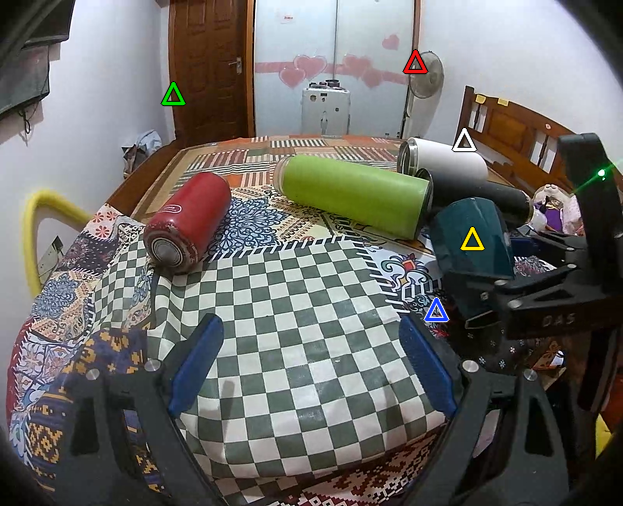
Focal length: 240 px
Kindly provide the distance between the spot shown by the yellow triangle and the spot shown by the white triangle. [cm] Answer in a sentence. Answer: It comes to 181.8 cm.
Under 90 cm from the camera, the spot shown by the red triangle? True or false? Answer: false
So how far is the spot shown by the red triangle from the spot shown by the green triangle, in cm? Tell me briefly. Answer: Close to 238.8 cm.
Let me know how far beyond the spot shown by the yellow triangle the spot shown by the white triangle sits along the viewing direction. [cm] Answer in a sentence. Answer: The gap is 124.9 cm.
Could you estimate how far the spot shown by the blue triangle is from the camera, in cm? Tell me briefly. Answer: Depth: 17.1 cm.
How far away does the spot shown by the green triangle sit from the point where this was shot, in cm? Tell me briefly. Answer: 186.8 cm or so.
